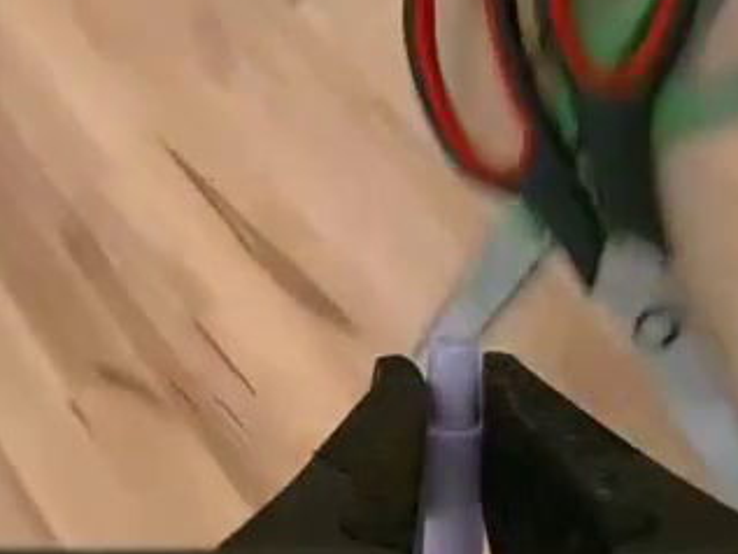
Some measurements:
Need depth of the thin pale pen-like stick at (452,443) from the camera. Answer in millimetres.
102 millimetres.

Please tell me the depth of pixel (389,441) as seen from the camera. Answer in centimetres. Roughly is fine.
8 centimetres.

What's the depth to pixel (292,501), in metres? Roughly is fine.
0.06 metres.

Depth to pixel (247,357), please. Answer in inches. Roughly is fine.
10 inches.

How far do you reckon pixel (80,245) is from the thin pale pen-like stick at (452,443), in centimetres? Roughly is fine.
23 centimetres.

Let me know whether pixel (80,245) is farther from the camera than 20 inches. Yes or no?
No.

